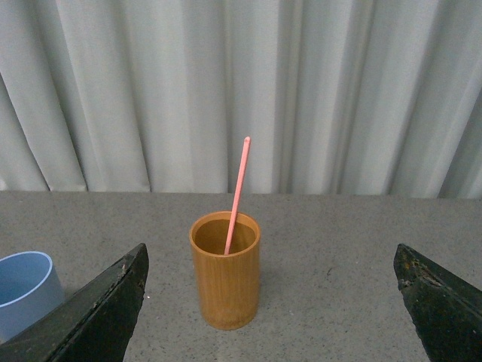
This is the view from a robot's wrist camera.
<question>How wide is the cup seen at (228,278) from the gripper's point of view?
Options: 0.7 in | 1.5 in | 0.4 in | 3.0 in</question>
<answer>3.0 in</answer>
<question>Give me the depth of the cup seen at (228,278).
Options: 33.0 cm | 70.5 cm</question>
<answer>33.0 cm</answer>
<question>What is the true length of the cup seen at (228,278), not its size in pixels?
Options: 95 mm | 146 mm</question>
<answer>146 mm</answer>
